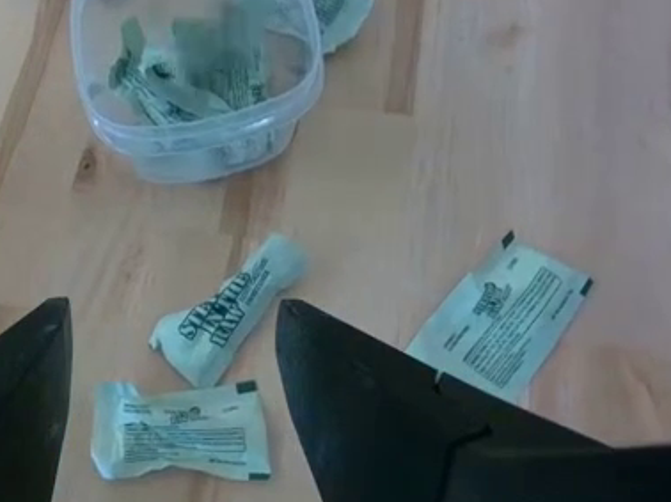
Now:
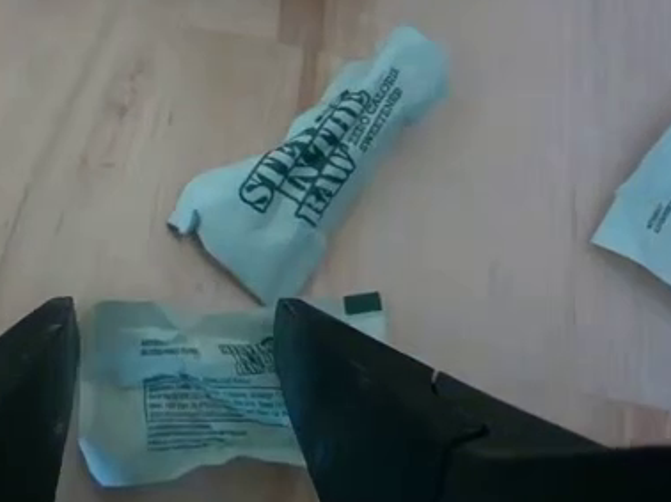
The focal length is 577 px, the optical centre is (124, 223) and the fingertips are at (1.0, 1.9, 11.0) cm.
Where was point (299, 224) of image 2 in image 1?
[212, 346]
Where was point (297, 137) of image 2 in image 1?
[211, 298]
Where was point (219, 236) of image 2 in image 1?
[171, 351]
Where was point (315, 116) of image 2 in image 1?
[224, 284]
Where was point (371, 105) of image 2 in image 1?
[252, 280]
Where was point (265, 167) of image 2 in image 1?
[192, 315]
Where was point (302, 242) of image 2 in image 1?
[215, 355]
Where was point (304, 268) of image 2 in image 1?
[219, 369]
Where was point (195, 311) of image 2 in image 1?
[155, 391]
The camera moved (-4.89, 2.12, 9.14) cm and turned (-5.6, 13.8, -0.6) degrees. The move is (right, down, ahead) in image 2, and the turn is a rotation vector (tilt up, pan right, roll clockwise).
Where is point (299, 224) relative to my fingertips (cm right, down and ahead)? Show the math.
In image 1: (212, 346)
Lens distortion: small
With the camera's turn undone = (212, 346) rotated by (5.6, -13.8, 0.6) degrees = (71, 287)
Disparity in x = 71 - 299 = -228 px
Pixels from centre = 71 - 124 = -53 px
Depth = (focal length * move right - pixels from centre * move ahead) / disparity = (577 * (-4.89) - (-53) * 9.14) / (-228) = (-2821.53 - (-484.42)) / (-228) = -2337.11 / (-228) = 10.3 cm
Right of the camera = (x - centre x) * depth / focal length = (299 - 124) * 10.3 / 577 = 3.1 cm
Down from the camera = (y - centre y) * depth / focal length = (224 - 223) * 10.3 / 577 = 0.0 cm
From the fingertips = (right, down, depth) - fingertips = (3.1, 0.0, 10.3) - (1.0, 1.9, 11.0) = (2.1, -1.9, -0.7) cm
Between the fingers? no
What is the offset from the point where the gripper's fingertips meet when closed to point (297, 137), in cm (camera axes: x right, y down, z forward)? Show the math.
In image 1: (211, 298)
Lens distortion: small
With the camera's turn undone = (211, 298) rotated by (5.6, -13.8, 0.6) degrees = (71, 241)
Disparity in x = 71 - 297 = -226 px
Pixels from centre = 71 - 124 = -53 px
Depth = (focal length * move right - pixels from centre * move ahead) / disparity = (577 * (-4.89) - (-53) * 9.14) / (-226) = (-2821.53 - (-484.42)) / (-226) = -2337.11 / (-226) = 10.3 cm
Right of the camera = (x - centre x) * depth / focal length = (297 - 124) * 10.3 / 577 = 3.1 cm
Down from the camera = (y - centre y) * depth / focal length = (137 - 223) * 10.3 / 577 = -1.5 cm
From the fingertips = (right, down, depth) - fingertips = (3.1, -1.5, 10.3) - (1.0, 1.9, 11.0) = (2.1, -3.4, -0.7) cm
Between the fingers? no
